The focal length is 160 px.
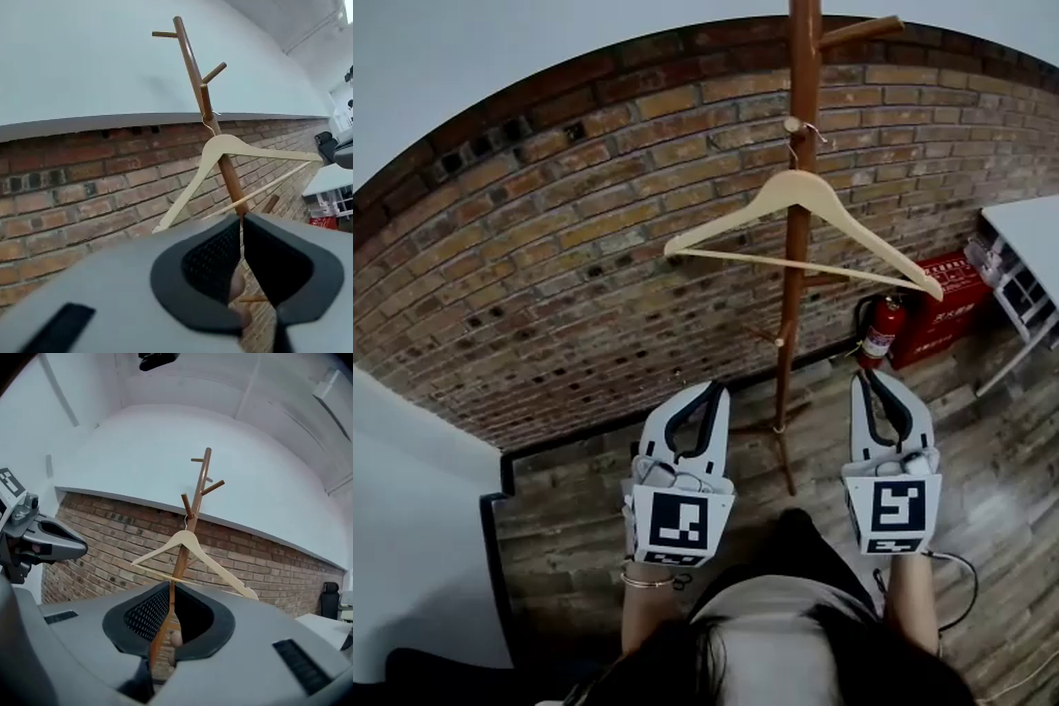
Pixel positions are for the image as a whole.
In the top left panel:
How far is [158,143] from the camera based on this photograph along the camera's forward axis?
0.649 m

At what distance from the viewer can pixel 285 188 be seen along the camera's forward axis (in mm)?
938

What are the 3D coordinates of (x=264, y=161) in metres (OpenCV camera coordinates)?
(0.568, -0.080, 0.914)

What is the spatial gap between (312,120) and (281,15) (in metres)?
1.973

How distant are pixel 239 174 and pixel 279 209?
0.393 m

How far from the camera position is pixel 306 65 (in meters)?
2.310

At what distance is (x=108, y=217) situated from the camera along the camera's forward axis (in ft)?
1.727

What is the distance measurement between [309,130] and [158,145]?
2.144 metres

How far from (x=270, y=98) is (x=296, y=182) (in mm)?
734

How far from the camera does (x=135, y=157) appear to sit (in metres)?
0.600

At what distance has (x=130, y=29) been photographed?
519 mm

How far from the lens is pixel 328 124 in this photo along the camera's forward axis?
2580 millimetres

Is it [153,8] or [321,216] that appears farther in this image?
[321,216]

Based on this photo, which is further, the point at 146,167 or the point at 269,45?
the point at 269,45

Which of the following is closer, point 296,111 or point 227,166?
point 227,166

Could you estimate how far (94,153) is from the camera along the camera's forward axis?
21.54 inches

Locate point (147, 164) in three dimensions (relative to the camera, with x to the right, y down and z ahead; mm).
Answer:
(-108, -41, 613)

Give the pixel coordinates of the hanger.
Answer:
(215, 150)
